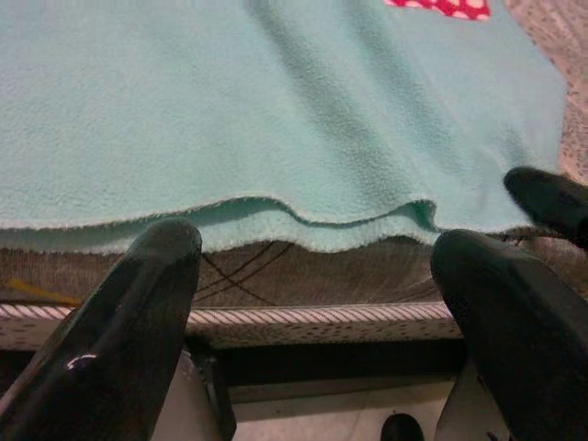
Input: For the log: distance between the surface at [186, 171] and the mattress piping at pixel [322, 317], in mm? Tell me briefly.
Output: Best guess: 127 mm.
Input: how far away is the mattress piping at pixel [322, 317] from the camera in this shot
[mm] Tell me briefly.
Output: The depth is 240 mm.
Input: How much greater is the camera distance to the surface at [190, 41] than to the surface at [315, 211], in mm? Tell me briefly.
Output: Around 43 mm deeper.
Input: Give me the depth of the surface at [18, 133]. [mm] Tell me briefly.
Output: It's roughly 166 mm from the lens.
